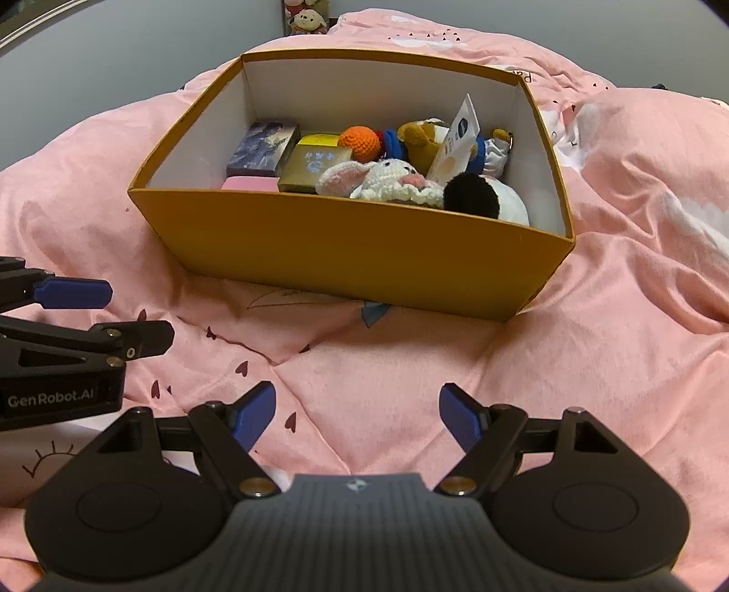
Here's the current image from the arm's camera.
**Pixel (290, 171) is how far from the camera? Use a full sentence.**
The image puts pixel (290, 171) at a depth of 29.6 cm.

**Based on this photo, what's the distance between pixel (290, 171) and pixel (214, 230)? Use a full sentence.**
The 3D distance between pixel (290, 171) and pixel (214, 230) comes to 10.6 cm.

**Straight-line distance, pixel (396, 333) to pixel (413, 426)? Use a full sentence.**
The distance from pixel (396, 333) to pixel (413, 426) is 7.8 cm.

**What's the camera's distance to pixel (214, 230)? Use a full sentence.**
The distance between the lens and pixel (214, 230) is 22.8 cm.

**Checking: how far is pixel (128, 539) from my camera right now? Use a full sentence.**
The distance from the camera to pixel (128, 539) is 3.5 cm.

